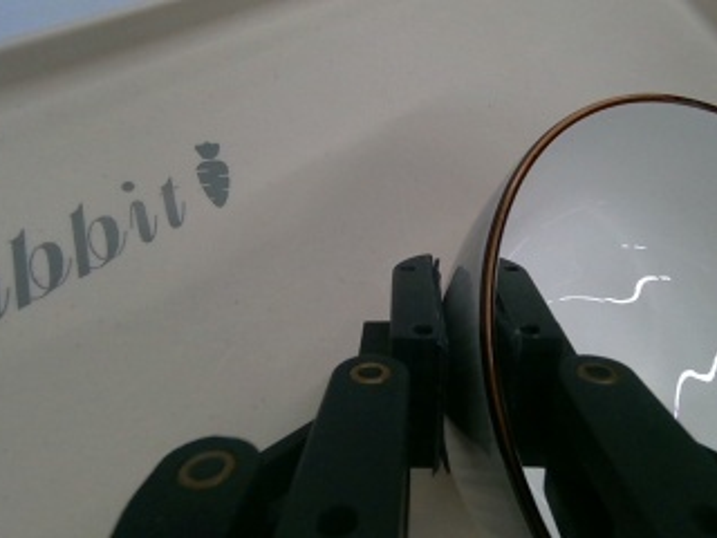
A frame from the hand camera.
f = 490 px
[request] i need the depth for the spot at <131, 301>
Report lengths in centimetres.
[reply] 12.6 centimetres
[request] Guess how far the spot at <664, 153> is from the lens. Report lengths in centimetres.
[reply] 9.9 centimetres
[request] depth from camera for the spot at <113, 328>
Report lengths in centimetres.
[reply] 12.3 centimetres
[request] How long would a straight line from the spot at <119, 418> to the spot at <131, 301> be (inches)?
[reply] 1.1 inches
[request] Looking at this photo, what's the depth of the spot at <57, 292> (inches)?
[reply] 4.9 inches
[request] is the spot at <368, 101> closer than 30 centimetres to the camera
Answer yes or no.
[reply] yes
